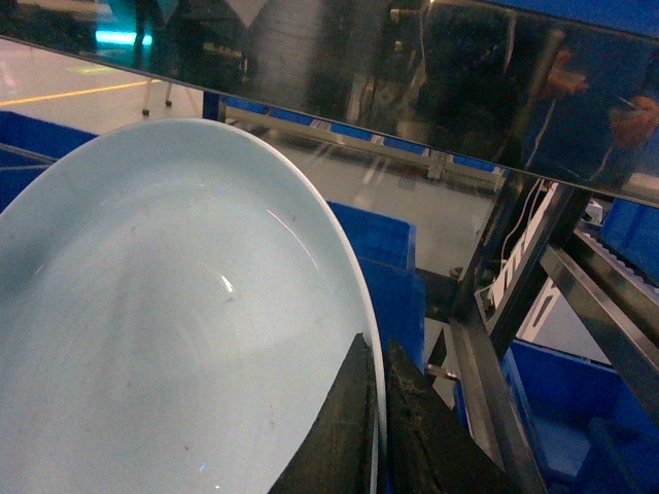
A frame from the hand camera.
So how far is point (139, 160) from point (269, 346) in millimetres?
Answer: around 79 mm
Point (330, 293) and point (158, 365): distance in millimetres?
Answer: around 67 mm
How long would a straight line from point (222, 183) to point (18, 341) be in millimetres?
Answer: around 94 mm
Depth-wise, which is further back, point (269, 346) or point (139, 160)?
Answer: point (139, 160)
